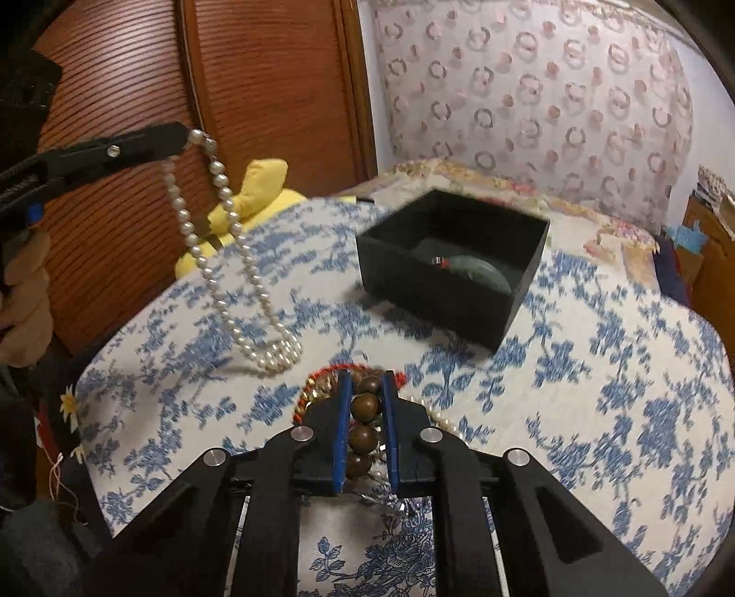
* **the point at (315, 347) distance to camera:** 214 mm.
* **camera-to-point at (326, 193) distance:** 1157 mm.
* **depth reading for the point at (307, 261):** 303 mm.
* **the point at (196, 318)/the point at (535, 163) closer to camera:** The point at (196, 318).
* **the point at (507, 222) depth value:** 239 mm.
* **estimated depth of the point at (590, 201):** 1373 mm.
